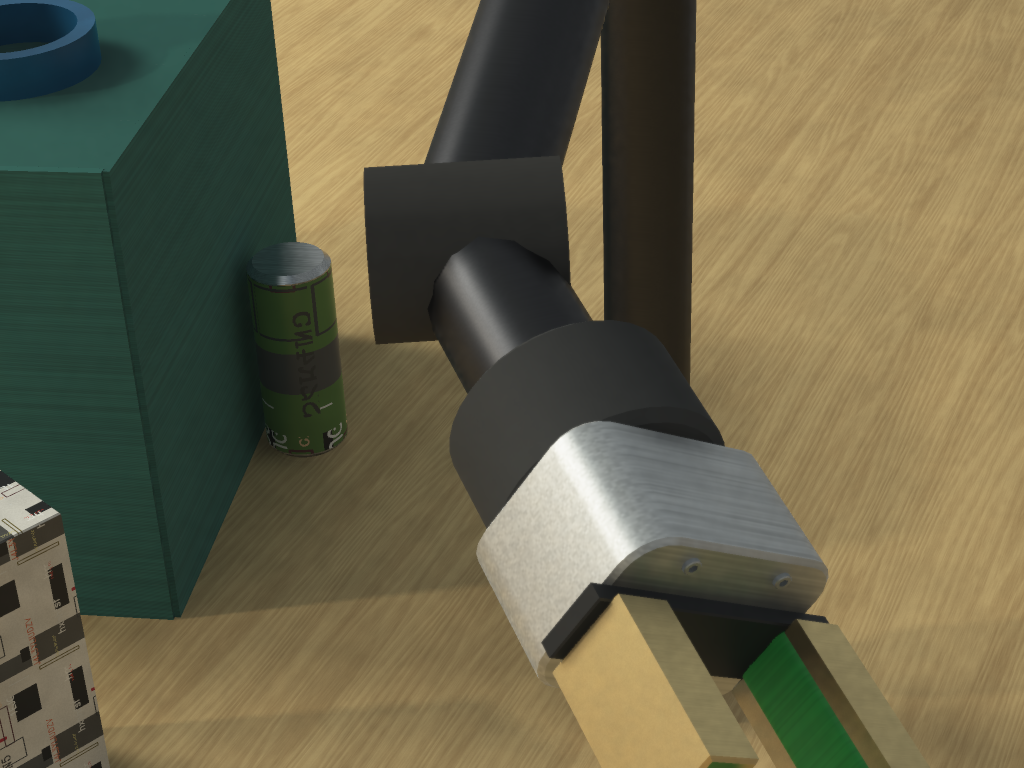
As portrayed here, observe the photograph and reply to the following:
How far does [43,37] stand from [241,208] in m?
0.165

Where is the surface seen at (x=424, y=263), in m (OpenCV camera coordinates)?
(-0.026, -0.036, 0.591)

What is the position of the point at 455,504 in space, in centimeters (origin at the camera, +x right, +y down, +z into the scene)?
(-3.5, 7.5, 124.8)

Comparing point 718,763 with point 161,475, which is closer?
point 718,763

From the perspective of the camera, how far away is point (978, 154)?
1644 millimetres

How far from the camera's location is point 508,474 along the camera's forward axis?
53.2 cm

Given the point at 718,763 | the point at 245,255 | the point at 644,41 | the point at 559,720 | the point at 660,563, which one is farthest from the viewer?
the point at 245,255

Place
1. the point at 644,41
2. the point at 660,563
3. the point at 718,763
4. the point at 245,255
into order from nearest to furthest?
the point at 718,763 → the point at 660,563 → the point at 644,41 → the point at 245,255

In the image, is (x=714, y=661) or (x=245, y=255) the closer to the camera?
(x=714, y=661)

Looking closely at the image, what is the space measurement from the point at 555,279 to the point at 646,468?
0.094 meters

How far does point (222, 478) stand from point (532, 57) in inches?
25.42

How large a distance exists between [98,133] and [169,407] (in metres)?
0.164

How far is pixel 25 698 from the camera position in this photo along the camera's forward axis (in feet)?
3.195

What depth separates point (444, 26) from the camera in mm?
1933

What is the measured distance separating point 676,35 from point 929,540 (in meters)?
0.450

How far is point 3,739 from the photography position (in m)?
0.973

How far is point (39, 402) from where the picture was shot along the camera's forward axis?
109.1cm

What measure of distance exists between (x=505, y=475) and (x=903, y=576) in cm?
68.1

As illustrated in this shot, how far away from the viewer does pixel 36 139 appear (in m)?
1.050

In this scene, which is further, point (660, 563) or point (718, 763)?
point (660, 563)

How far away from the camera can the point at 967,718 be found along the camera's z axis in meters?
1.061

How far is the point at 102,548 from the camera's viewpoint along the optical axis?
1139 mm

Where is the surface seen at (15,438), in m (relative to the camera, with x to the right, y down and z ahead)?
(-0.274, 0.030, 1.107)
